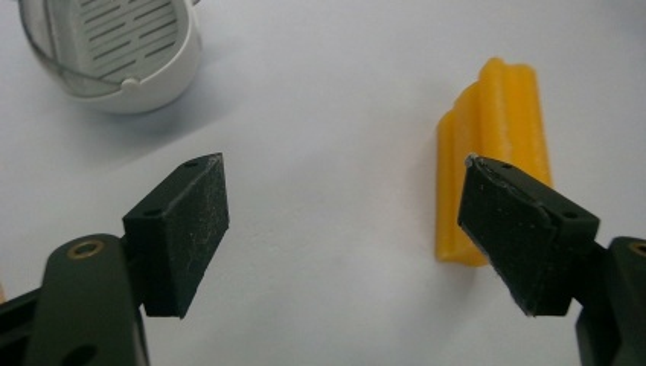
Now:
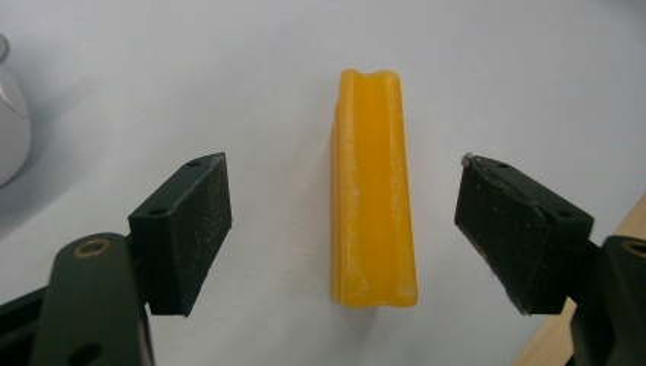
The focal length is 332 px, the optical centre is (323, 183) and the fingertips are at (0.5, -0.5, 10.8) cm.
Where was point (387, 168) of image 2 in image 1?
[531, 149]
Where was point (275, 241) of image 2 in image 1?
[386, 202]
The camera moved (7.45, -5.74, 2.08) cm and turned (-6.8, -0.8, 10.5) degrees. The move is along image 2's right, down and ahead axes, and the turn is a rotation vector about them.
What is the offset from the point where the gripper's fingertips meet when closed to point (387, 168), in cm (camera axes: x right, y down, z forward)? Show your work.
In image 1: (531, 149)
Lens distortion: small
Without the rotation = (531, 149) rotated by (6.8, 0.8, -10.5) degrees = (529, 69)
Shift in x = 529 - 387 = 142 px
Pixels from centre = 529 - 323 = 206 px
Depth = (focal length × move right - pixels from centre × move ahead) / shift = (332 × 7.45 - 206 × 2.08) / 142 = (2473.4 - 428.48) / 142 = 2044.92 / 142 = 14.4 cm
Right of the camera = (x - centre x) × depth / focal length = (387 - 323) × 14.4 / 332 = 2.8 cm
Down from the camera = (y - centre y) × depth / focal length = (168 - 183) × 14.4 / 332 = -0.7 cm
Offset = (right, down, depth) - fingertips = (2.8, -0.7, 14.4) - (0.5, -0.5, 10.8) = (2.3, -0.2, 3.6) cm
Is that point where the fingertips would close? no
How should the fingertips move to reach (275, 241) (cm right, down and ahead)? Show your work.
In image 1: (386, 202)
Lens distortion: small
Without the rotation = (386, 202) rotated by (6.8, 0.8, -10.5) degrees = (390, 150)
Shift in x = 390 - 275 = 115 px
Pixels from centre = 390 - 323 = 67 px
Depth = (focal length × move right - pixels from centre × move ahead) / shift = (332 × 7.45 - 67 × 2.08) / 115 = (2473.4 - 139.36) / 115 = 2334.04 / 115 = 20.3 cm
Right of the camera = (x - centre x) × depth / focal length = (275 - 323) × 20.3 / 332 = -2.9 cm
Down from the camera = (y - centre y) × depth / focal length = (241 - 183) × 20.3 / 332 = 3.5 cm
Offset = (right, down, depth) - fingertips = (-2.9, 3.5, 20.3) - (0.5, -0.5, 10.8) = (-3.4, 4.0, 9.5) cm
Is that point where the fingertips would close? no
